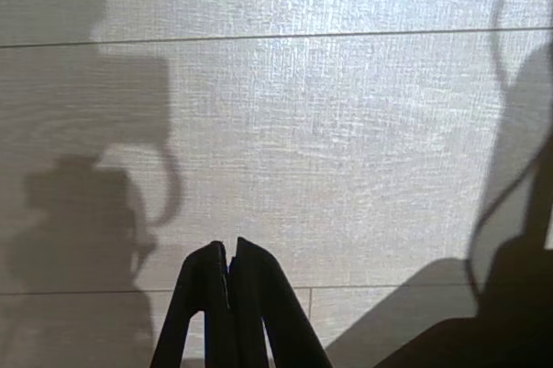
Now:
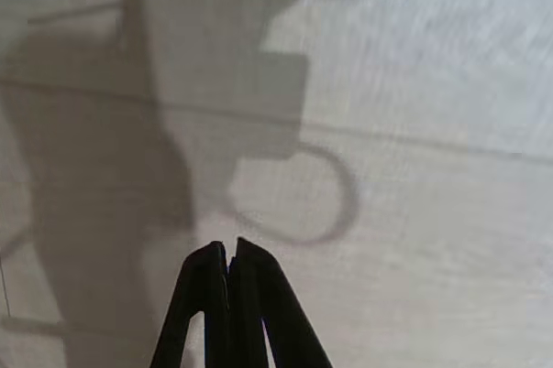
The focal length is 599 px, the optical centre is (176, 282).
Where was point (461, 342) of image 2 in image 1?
[370, 220]
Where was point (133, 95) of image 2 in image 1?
[62, 40]
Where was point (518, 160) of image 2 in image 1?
[358, 37]
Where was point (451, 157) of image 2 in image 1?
[310, 45]
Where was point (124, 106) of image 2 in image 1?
[56, 51]
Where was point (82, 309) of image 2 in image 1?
[43, 267]
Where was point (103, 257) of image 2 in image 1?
[55, 203]
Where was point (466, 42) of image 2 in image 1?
out of view
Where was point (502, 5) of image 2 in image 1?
out of view
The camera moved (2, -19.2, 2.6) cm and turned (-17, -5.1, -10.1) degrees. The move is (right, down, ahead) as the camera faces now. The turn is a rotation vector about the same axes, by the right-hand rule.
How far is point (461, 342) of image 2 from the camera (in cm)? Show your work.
In image 1: (370, 220)
Lens distortion: small
With the camera's turn undone = (370, 220) rotated by (17, 5.1, 10.1) degrees = (473, 69)
Parallax in y = 69 - 342 = -273 px
Pixels from centre = 69 - 282 = -213 px
Depth = (focal length * move down - pixels from centre * move ahead) / parallax = (599 * (-19.2) - (-213) * 2.6) / (-273) = (-11500.8 - (-553.8)) / (-273) = -10947 / (-273) = 40.1 cm
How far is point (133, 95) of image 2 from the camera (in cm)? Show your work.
In image 1: (62, 40)
Lens distortion: small
With the camera's turn undone = (62, 40) rotated by (17, 5.1, 10.1) degrees = (169, -214)
Parallax in y = -214 - 95 = -309 px
Pixels from centre = -214 - 282 = -496 px
Depth = (focal length * move down - pixels from centre * move ahead) / parallax = (599 * (-19.2) - (-496) * 2.6) / (-309) = (-11500.8 - (-1289.6)) / (-309) = -10211.2 / (-309) = 33.0 cm
